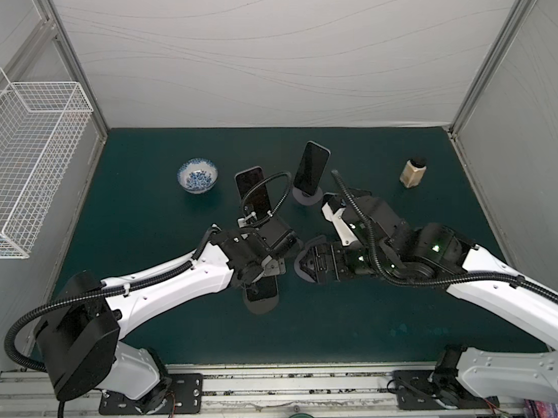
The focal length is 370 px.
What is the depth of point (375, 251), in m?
0.536
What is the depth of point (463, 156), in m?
1.241
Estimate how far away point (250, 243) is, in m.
0.640
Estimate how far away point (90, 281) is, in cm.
45.4
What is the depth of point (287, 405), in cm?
74.2
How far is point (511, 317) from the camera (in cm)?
46.2
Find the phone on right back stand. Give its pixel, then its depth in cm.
(313, 161), 110.1 cm
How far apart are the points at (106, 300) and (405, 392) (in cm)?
63.2
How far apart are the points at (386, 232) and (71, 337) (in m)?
0.430
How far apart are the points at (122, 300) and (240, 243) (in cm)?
20.1
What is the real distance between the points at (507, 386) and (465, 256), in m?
0.257
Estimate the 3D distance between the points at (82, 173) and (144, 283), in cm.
83.9
